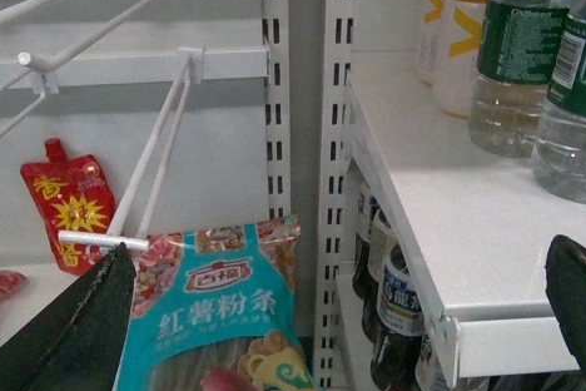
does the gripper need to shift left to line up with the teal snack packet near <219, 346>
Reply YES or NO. YES
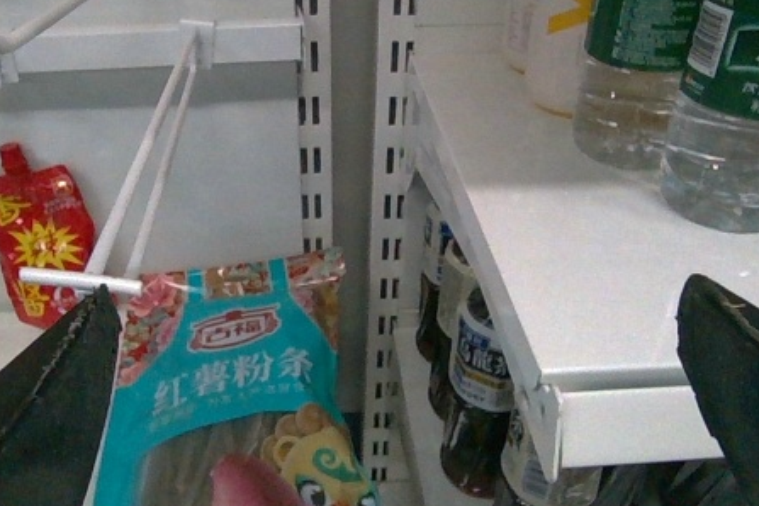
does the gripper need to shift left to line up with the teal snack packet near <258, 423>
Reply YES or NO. YES
